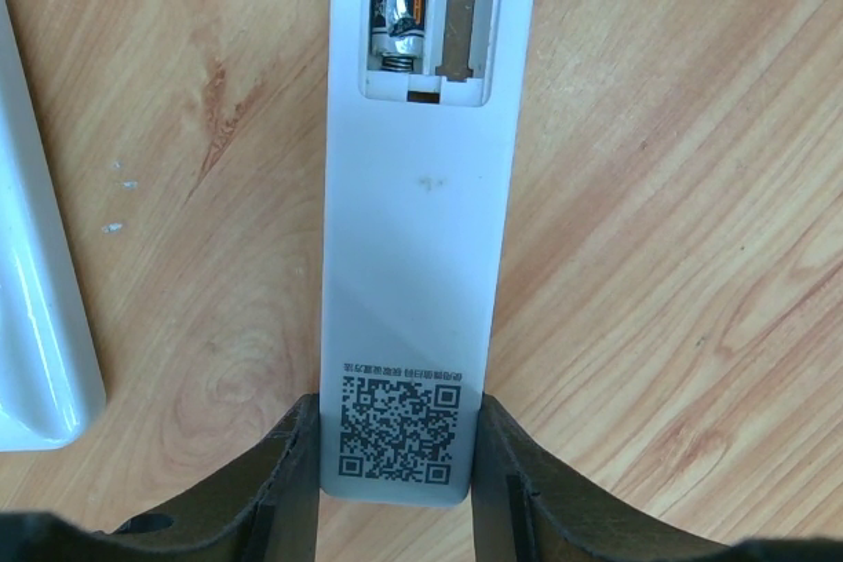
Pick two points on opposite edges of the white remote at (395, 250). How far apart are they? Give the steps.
Physical size: about 3.4 cm
Opposite edges: (324, 248), (500, 254)
Size in the image = sqrt((500 - 324)^2 + (254 - 248)^2) = 176 px
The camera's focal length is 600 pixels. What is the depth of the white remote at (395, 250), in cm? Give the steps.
Distance from the camera = focal length * physical size / size in the image = 600 * 3.4 / 176 = 11.6 cm
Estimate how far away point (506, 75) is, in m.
0.104
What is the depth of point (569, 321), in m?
0.145
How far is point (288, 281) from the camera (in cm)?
14.1
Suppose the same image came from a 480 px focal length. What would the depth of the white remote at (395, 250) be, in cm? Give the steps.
Distance from the camera = focal length * physical size / size in the image = 480 * 3.4 / 176 = 9.3 cm
